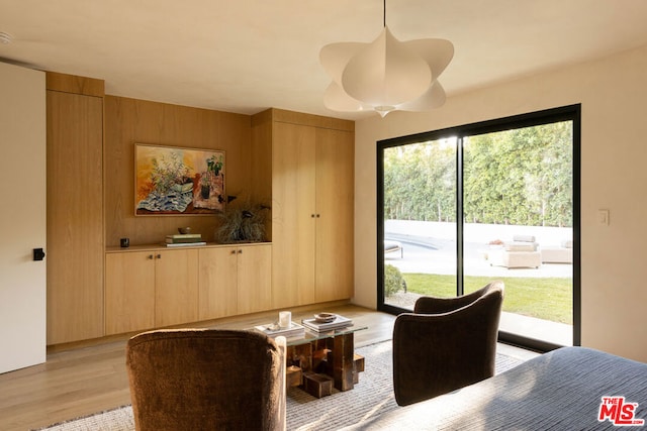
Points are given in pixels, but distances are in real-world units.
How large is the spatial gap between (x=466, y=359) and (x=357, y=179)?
11.5 feet

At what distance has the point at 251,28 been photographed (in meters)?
2.76

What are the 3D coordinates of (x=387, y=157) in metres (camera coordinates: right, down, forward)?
(0.78, -0.70, 5.15)

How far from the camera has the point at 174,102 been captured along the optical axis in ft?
15.3

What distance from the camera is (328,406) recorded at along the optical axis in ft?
8.84

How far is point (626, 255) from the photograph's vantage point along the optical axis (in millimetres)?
3098

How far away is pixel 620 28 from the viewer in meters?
2.69

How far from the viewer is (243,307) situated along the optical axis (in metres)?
4.70

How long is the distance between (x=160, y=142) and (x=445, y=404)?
4.15m

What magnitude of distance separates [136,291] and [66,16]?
2428 mm

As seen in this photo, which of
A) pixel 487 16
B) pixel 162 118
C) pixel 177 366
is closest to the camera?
pixel 177 366

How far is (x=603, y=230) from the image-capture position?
10.6 ft

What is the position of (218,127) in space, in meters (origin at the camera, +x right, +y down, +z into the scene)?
(-1.25, -1.05, 5.07)

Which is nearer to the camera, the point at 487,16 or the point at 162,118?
the point at 487,16

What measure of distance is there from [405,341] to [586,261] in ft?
6.50

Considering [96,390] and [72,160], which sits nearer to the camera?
[96,390]

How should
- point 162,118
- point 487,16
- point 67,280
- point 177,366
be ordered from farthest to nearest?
1. point 162,118
2. point 67,280
3. point 487,16
4. point 177,366

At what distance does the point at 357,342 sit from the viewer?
393 cm

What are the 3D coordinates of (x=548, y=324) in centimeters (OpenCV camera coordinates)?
(196, 95, 371)

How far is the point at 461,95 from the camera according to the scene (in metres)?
4.21

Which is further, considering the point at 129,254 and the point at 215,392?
the point at 129,254

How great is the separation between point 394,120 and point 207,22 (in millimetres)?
2762

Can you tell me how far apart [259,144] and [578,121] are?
10.9 feet
